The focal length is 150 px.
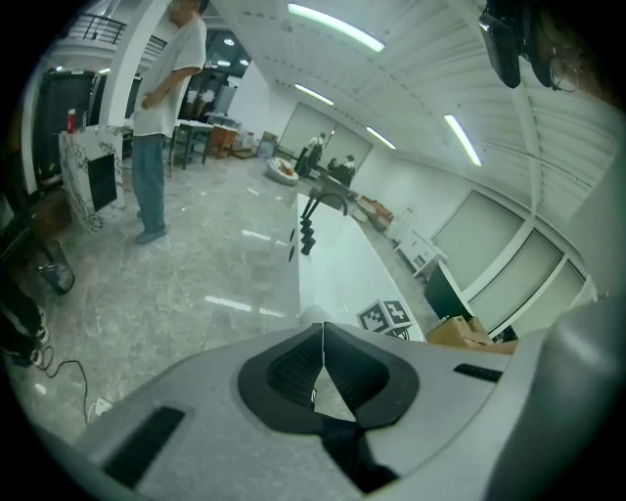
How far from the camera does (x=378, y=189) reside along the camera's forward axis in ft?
18.649

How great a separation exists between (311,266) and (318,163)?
606.8cm

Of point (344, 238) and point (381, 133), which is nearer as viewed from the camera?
point (344, 238)

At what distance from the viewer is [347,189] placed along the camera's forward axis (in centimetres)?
240.4

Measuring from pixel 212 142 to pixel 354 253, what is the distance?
13.377ft

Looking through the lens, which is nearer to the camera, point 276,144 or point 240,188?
point 240,188

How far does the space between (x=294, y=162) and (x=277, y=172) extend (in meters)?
2.480

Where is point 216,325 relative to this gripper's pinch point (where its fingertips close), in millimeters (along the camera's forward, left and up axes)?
(630, 616, -398)

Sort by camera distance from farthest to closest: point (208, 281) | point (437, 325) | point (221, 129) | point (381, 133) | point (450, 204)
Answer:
point (381, 133), point (450, 204), point (221, 129), point (437, 325), point (208, 281)

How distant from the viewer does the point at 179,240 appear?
990 mm

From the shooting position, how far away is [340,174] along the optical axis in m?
3.518

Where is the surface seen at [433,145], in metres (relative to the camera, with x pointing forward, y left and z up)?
(2.648, -2.920, 2.653)

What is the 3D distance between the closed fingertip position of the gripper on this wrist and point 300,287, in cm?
46.7

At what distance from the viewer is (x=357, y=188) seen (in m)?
5.982

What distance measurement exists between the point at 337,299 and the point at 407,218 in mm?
3946

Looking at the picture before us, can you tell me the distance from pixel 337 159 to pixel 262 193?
4457 mm

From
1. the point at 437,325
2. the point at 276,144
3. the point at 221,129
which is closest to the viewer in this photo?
the point at 437,325

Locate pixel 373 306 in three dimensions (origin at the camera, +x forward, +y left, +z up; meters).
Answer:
(0.274, -0.112, -0.111)

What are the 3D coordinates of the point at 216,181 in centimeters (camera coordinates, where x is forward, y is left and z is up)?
(202.0, 164.4, 114.1)

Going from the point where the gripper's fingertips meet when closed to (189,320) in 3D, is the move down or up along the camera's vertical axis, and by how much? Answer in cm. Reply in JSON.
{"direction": "down", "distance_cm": 35.8}

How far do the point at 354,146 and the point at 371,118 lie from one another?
64.47 inches

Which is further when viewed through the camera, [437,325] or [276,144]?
[276,144]

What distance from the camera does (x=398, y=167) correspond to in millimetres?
4841

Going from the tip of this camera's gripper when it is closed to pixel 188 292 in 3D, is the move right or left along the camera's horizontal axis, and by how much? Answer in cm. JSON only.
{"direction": "left", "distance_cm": 85.6}

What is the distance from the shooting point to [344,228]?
170.2 centimetres

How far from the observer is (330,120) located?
4678 mm

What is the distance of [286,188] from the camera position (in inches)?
126.63
